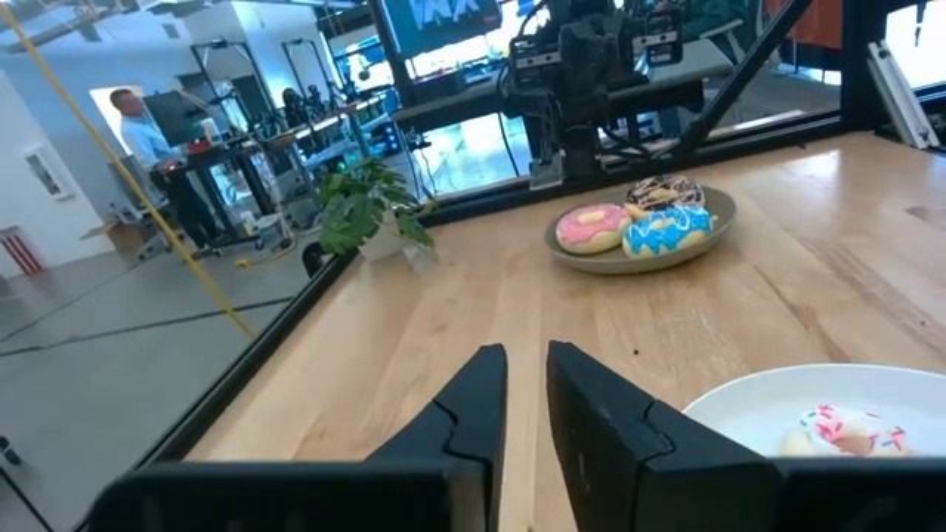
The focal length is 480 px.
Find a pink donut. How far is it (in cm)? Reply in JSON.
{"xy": [589, 229], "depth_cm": 49.4}
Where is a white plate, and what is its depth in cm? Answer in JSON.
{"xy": [754, 407], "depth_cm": 26.4}
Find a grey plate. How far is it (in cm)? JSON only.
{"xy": [609, 263], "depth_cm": 44.0}
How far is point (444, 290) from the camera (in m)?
0.54
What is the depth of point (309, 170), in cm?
382.4
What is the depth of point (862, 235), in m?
0.39
